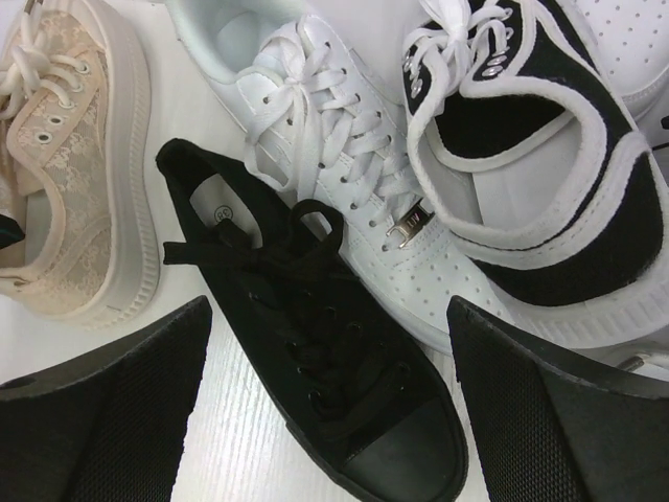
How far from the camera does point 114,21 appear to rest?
0.979ft

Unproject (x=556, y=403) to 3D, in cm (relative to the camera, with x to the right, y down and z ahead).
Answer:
(4.2, 2.8, 7.6)

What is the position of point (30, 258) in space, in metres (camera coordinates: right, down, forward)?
(-0.172, 0.004, 0.230)

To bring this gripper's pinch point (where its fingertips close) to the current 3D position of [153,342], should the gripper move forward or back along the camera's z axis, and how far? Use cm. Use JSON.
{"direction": "back", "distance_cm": 4.7}

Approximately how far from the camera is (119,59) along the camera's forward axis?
0.946ft

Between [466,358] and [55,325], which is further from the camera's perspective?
[55,325]

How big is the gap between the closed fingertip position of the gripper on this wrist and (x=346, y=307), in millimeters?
79

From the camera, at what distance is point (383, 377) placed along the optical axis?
21.3 cm

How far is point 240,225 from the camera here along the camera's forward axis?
0.803 feet

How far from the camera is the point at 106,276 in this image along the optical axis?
248 millimetres

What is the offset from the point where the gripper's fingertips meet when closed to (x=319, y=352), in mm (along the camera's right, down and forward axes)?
(-5, 33, 66)

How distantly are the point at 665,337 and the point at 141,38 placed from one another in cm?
40.6

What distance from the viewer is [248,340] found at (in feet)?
0.768

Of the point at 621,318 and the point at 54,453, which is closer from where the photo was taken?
the point at 54,453

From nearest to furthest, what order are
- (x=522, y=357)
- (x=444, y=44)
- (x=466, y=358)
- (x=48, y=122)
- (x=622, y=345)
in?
(x=522, y=357), (x=466, y=358), (x=622, y=345), (x=444, y=44), (x=48, y=122)

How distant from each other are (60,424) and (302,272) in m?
0.153

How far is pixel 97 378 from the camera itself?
0.079m

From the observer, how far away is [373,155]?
0.203m

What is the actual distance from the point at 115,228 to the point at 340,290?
14.8 cm

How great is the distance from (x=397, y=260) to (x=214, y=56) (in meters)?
0.148

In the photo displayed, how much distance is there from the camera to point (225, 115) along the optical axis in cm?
30.8

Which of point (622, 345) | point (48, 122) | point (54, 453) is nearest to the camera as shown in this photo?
point (54, 453)

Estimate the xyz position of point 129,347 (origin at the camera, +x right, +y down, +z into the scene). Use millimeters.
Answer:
(-49, 23, 98)

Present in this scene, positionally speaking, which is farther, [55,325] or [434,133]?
[55,325]

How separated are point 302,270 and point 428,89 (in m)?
0.105

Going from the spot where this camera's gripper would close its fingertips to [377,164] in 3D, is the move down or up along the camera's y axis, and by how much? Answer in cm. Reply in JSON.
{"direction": "up", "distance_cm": 6.4}

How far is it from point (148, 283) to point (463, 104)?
23.2cm
